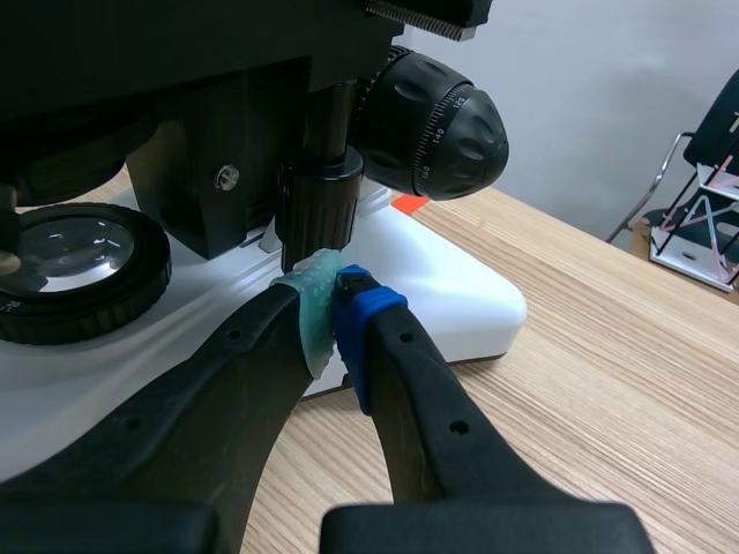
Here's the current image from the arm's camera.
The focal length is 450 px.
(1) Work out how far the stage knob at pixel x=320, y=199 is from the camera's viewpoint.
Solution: The stage knob at pixel x=320, y=199 sits about 0.140 m away.
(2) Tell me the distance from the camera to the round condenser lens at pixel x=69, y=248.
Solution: I'd estimate 0.156 m.
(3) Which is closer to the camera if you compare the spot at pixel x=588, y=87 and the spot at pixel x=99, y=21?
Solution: Going with the spot at pixel x=99, y=21.
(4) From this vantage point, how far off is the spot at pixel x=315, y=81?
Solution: I'd say 0.112 m.
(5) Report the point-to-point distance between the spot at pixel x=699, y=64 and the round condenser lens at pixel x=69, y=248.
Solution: Estimated: 1.186 m.
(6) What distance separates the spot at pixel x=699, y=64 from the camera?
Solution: The camera is 0.934 m from the spot at pixel x=699, y=64.
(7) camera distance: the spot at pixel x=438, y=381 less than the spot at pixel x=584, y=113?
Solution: yes
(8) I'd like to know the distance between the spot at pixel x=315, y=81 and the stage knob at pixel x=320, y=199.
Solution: Around 0.038 m.
